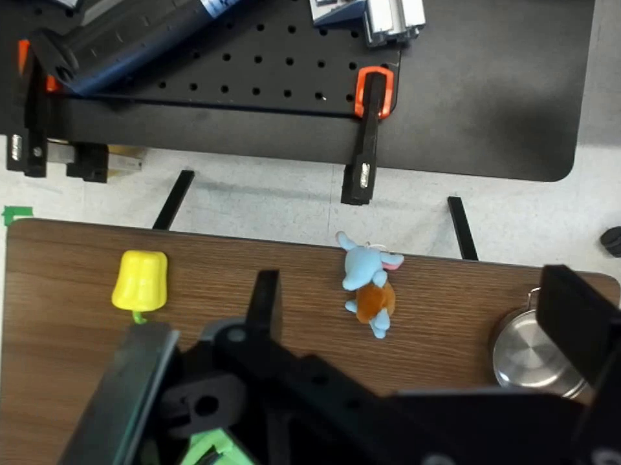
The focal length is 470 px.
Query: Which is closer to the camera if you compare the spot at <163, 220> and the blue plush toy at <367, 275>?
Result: the blue plush toy at <367, 275>
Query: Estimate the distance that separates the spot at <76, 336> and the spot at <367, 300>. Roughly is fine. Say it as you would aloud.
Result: three hundred twelve millimetres
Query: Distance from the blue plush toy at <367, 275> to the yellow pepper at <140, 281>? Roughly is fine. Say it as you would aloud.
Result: two hundred twenty-two millimetres
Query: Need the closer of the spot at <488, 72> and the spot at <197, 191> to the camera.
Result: the spot at <488, 72>
